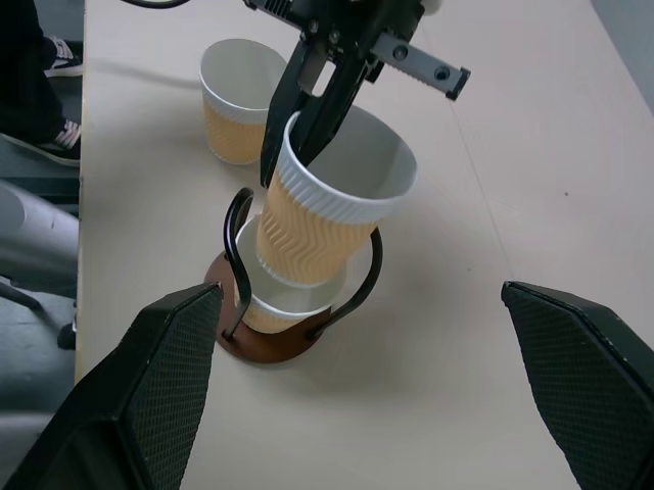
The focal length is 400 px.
**Question:** What's farther from the viewpoint: pixel (600, 410) or the holder located at (267, 338)?
**Answer:** The holder located at (267, 338).

**Question:** Give me the difference in range between pixel (295, 167) and pixel (615, 443), the first being farther. Measure in meters.
**Answer:** 0.108 metres.

**Question:** Checking: how far is the holder located at (267, 338) from pixel (95, 55)? Measure in meters.
**Answer:** 0.307 metres.

**Question:** Compared with pixel (100, 183), is pixel (358, 144) closer to the camera?
**Answer:** Yes.

**Question:** How far is pixel (138, 237) from where the picture was taken? Measure in meters.
**Answer:** 0.320 metres.

**Question:** If I'm looking through this camera, how far away is pixel (95, 55)? Measure in meters.
**Answer:** 0.370 metres.

